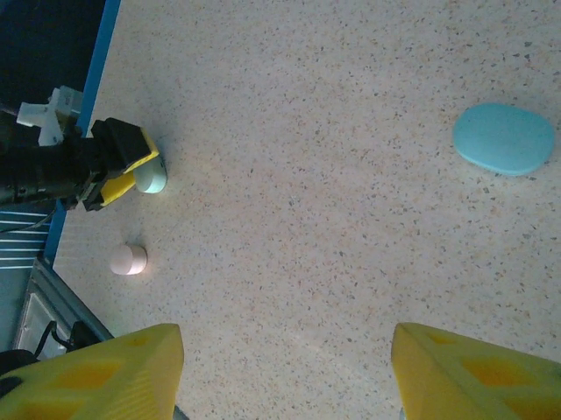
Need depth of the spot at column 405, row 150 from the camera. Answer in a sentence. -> That's 28.1 centimeters.
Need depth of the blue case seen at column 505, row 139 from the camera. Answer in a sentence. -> That's 22.1 centimeters.
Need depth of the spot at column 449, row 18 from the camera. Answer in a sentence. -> That's 27.0 centimeters.
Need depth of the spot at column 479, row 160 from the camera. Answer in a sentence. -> That's 22.9 centimeters.
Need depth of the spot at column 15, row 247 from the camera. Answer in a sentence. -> That's 64.3 centimeters.
